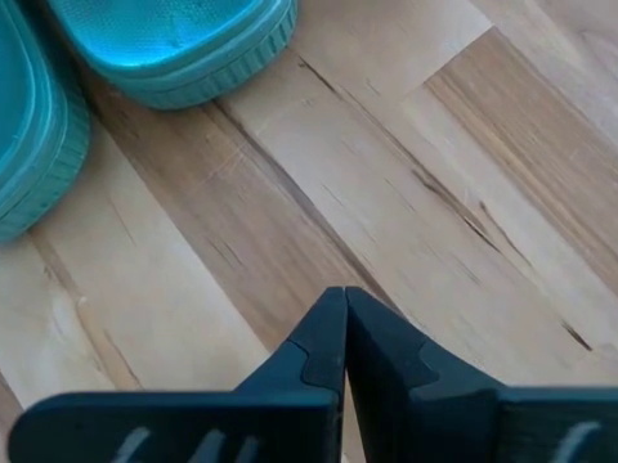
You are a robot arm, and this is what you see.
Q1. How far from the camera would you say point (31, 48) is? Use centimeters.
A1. 13.7 cm

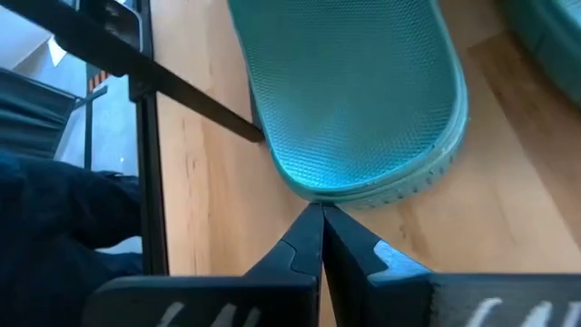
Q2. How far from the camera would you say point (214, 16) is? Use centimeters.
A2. 20.2 cm

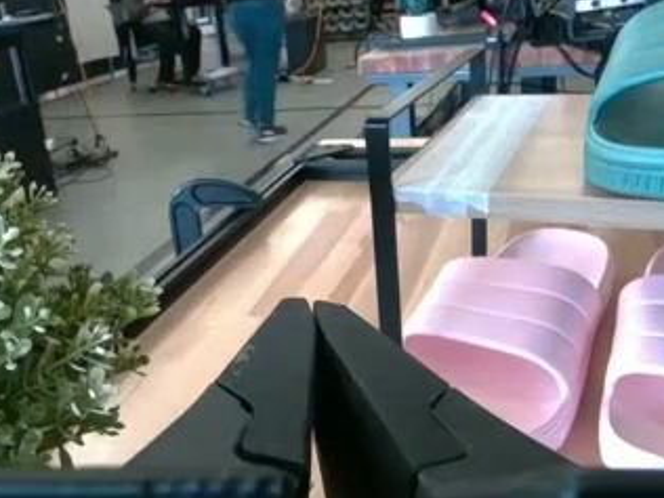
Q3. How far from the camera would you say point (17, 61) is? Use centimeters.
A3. 403.1 cm

